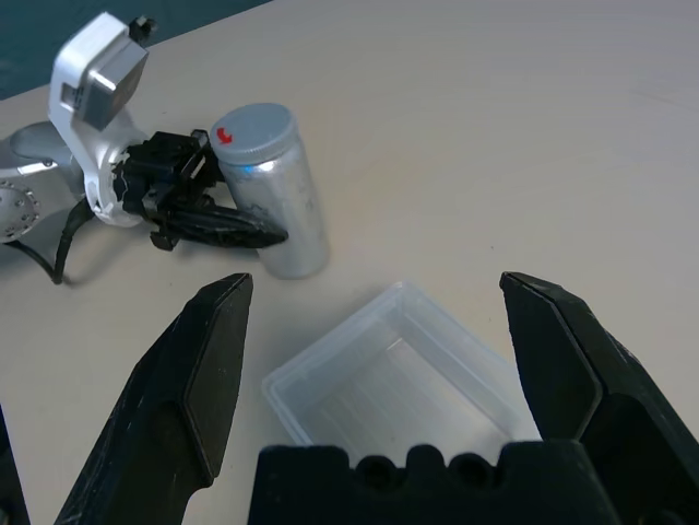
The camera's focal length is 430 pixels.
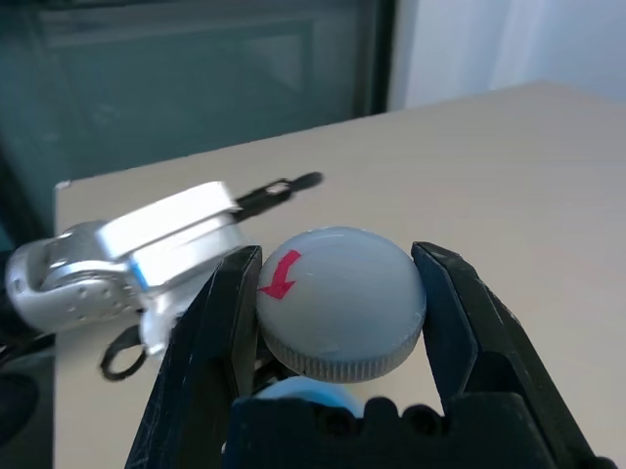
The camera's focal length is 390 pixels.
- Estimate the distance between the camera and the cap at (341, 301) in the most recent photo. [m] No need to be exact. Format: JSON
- {"answer_m": 0.11}
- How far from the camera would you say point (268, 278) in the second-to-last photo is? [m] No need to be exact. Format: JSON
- {"answer_m": 0.35}
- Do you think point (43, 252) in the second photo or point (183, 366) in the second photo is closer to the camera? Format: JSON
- {"answer": "point (183, 366) in the second photo"}
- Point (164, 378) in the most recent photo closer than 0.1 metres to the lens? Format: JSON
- {"answer": true}
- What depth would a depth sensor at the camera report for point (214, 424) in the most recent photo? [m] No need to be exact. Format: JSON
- {"answer_m": 0.08}
